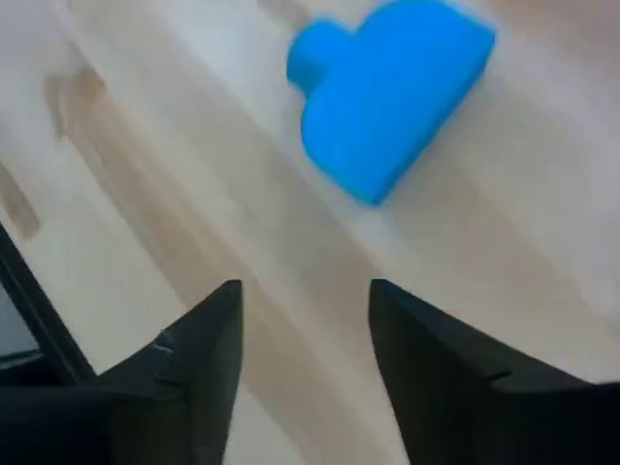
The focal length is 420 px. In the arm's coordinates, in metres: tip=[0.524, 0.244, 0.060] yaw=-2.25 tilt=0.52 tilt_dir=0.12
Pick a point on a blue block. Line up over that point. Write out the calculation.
Blue block: pixel (385, 78)
Spot straight below the gripper: (360, 275)
Gap right in the picture ≈ 0.013 m
Gap up in the picture ≈ 0.065 m
Picture right, in the arm's axes = (cos(yaw), sin(yaw)) = (cos(-2.25), sin(-2.25)) = (-0.628, -0.778)
Picture up, in the arm's axes = (-sin(yaw), cos(yaw)) = (0.778, -0.628)
Move = gap right × picture right + gap up × picture up = 0.013 × (-0.628, -0.778) + 0.065 × (0.778, -0.628) = (0.042, -0.051) m
Target = tip + move = (0.524, 0.244) + (0.042, -0.051) = (0.566, 0.193) m
Distance to move = √(0.042² + (-0.051)²) = 0.066 m
Lined up before moving (within 0.02 m)? 0.066 ≥ 0.02, so no
